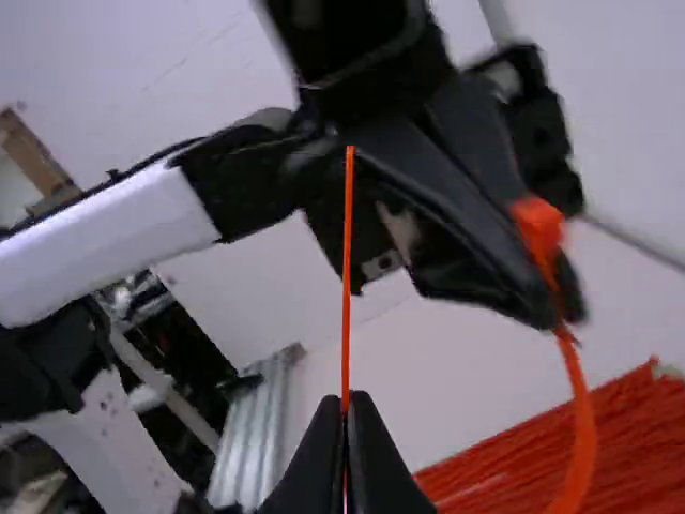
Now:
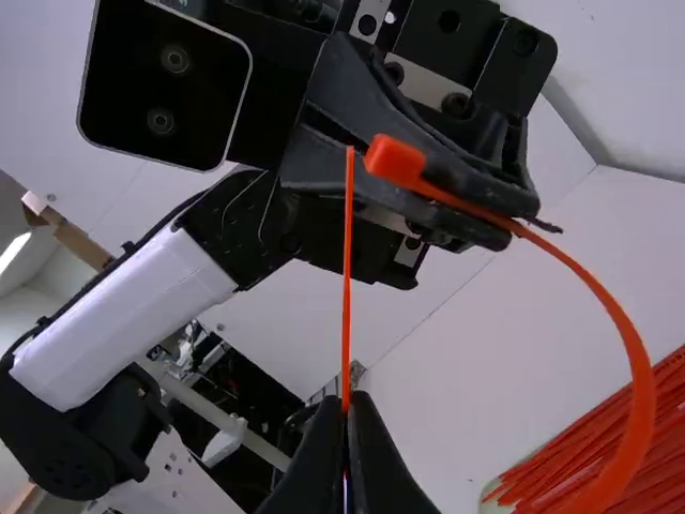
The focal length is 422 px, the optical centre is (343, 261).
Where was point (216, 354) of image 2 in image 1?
[154, 308]
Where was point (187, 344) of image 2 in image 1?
[126, 291]
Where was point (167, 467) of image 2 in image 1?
[102, 405]
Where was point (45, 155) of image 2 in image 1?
[24, 59]
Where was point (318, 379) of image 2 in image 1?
[257, 352]
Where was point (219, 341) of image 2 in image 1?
[162, 295]
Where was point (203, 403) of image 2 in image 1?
[132, 352]
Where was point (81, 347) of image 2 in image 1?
[49, 267]
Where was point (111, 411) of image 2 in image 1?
[60, 338]
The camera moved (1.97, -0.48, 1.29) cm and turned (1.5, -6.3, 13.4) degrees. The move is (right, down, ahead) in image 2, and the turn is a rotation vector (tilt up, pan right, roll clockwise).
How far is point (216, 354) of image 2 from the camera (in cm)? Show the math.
Match in image 1: (154, 308)
Lens distortion: small
Corrected for the turn = (154, 308) rotated by (-1.5, 6.3, -13.4) degrees = (223, 353)
Shift in x = 223 − 216 = 7 px, too small to triangulate
Depth ≈ 184.7 cm
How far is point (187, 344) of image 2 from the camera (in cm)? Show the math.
Match in image 1: (126, 291)
Lens distortion: small
Corrected for the turn = (126, 291) rotated by (-1.5, 6.3, -13.4) degrees = (194, 343)
Shift in x = 194 − 187 = 7 px, too small to triangulate
Depth ≈ 198.7 cm
